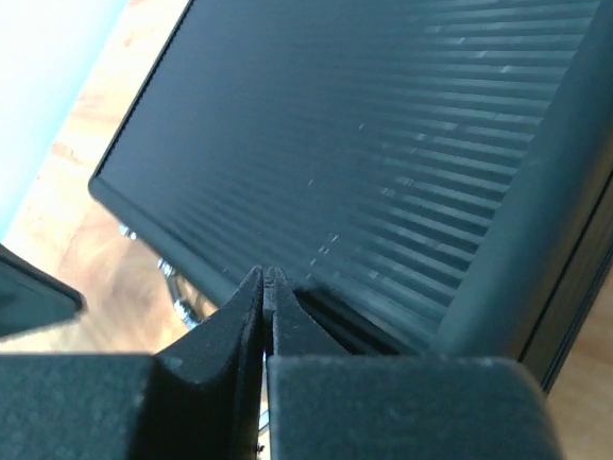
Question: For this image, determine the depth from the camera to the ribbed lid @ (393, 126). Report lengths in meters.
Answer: around 0.155 metres

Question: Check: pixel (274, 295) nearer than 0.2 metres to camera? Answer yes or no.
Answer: yes

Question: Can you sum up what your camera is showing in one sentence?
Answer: A large dark object with a flat panel and a row of parallel ridges is close in front of my black gripper, with a light brown, wood-like surface and a small shiny metal item beyond it.

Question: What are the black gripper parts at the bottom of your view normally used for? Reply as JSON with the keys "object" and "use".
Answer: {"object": "gripper", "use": "grasping and holding objects"}

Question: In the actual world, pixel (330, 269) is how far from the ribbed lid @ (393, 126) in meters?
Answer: around 0.053 metres

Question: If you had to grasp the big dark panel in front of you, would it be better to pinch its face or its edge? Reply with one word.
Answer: Edge

